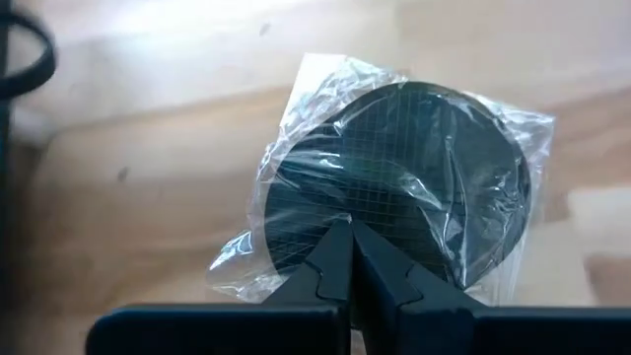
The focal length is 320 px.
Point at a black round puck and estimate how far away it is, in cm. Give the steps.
Pixel: (414, 169)
Endpoints: (277, 171), (529, 192)
Size in pixels = sqrt((529 - 277)^2 + (192 - 171)^2) = 253 px
Actual size ≈ 8.4 cm
Distance from the camera = focal length * actual size / size in pixels = 320 * 8.4 / 253 = 10.6 cm
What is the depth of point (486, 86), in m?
0.114
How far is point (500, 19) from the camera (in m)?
0.118
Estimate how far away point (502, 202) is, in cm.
10.3
